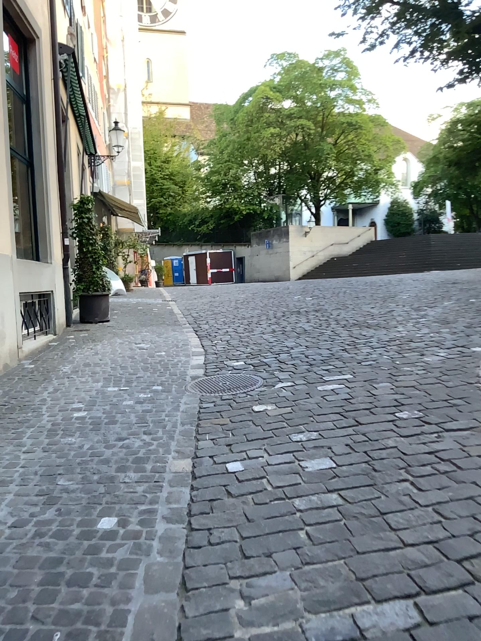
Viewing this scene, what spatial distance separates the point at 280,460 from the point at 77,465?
1170mm

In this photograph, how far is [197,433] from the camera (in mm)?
3604

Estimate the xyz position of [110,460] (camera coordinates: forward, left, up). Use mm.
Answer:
(3139, 760, -866)

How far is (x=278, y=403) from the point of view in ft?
13.7

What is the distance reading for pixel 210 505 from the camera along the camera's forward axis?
8.47ft

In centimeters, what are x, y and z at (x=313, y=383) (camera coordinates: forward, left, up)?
(469, -65, -61)

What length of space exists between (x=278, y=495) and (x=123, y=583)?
91 cm

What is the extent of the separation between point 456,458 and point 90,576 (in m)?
2.02

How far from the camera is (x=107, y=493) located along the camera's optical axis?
2.72 metres

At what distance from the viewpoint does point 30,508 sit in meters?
2.59

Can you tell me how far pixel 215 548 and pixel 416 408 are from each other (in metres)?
2.15

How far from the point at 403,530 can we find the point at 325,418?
1498 millimetres

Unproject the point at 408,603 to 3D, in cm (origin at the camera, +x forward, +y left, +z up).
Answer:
(183, -58, -100)

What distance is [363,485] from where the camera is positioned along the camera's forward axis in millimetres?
2699

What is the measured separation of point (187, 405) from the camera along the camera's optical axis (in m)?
4.21

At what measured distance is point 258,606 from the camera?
186cm

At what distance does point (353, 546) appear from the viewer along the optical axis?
7.18ft
